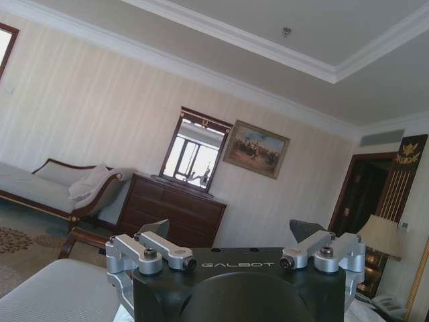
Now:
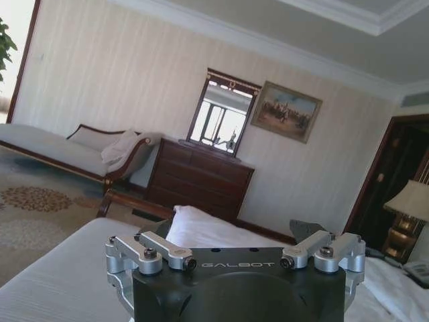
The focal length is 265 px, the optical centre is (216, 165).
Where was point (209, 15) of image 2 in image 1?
[183, 58]
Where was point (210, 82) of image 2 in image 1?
[183, 120]
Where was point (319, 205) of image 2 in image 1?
[291, 240]
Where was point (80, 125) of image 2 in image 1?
[48, 160]
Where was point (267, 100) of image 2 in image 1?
[238, 138]
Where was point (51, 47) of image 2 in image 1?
[24, 81]
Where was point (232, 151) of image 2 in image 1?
[205, 187]
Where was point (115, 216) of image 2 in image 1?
[79, 256]
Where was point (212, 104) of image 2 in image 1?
[186, 139]
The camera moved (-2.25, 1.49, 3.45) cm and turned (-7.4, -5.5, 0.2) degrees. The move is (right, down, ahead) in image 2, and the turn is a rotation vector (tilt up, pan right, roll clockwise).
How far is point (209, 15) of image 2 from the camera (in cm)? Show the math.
Same point in image 1: (183, 58)
Lens distortion: small
Corrected for the turn = (183, 58) rotated by (7.4, 5.5, -0.2) degrees = (207, 17)
Disparity in x = 207 - 209 = -2 px, too small to triangulate
Depth ≈ 327.9 cm
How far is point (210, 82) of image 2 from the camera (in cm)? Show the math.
Same point in image 1: (183, 120)
Lens distortion: small
Corrected for the turn = (183, 120) rotated by (7.4, 5.5, -0.2) degrees = (208, 84)
Disparity in x = 208 - 210 = -2 px, too small to triangulate
Depth ≈ 346.5 cm
